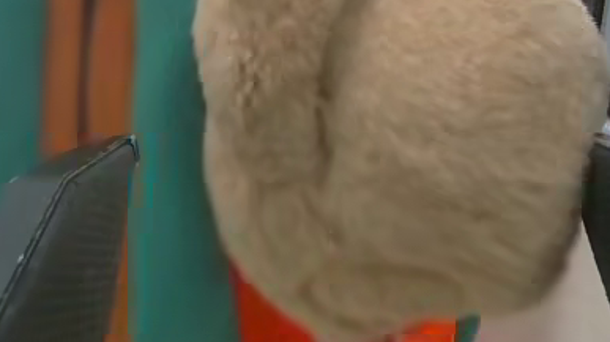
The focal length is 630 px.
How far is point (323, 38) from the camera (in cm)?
9.0
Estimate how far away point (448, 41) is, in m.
0.089
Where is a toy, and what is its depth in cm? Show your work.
Location: (405, 74)
Endpoints: (203, 141), (604, 46)
Apparent size = √((604 - 203)² + (141 - 46)²) = 412 px
True size ≈ 6.2 cm
Depth = focal length · true size / apparent size = 630 · 6.2 / 412 = 9.5 cm
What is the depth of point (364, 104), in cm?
8.9
